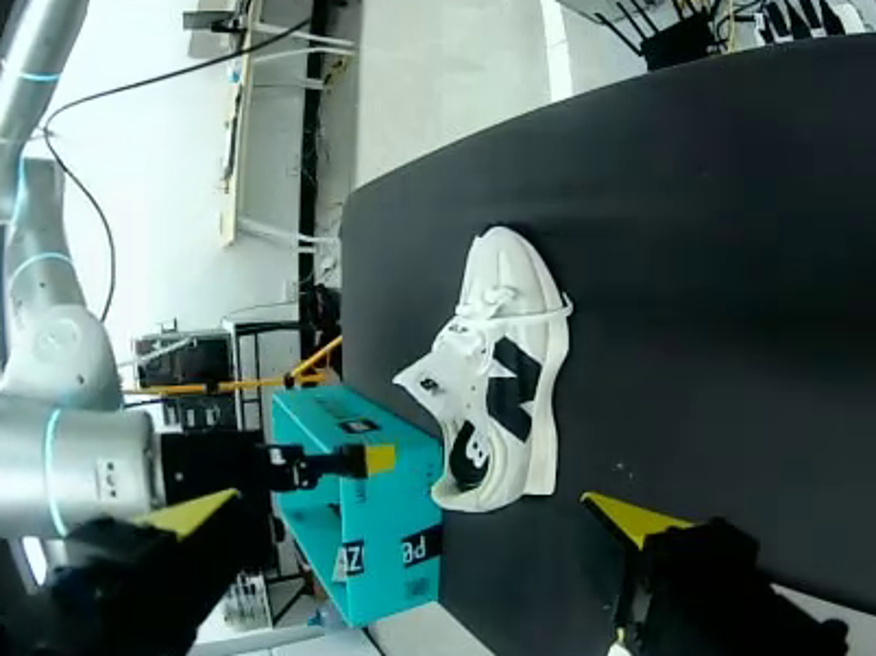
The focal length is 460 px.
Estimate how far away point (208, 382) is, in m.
2.64
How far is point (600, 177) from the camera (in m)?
0.38
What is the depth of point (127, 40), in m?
2.44
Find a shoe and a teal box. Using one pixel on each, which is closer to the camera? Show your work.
Shoe: pixel (484, 382), depth ≈ 41.7 cm
Teal box: pixel (367, 535), depth ≈ 58.8 cm
Comparison: 41.7 < 58.8
Closer to the camera: shoe
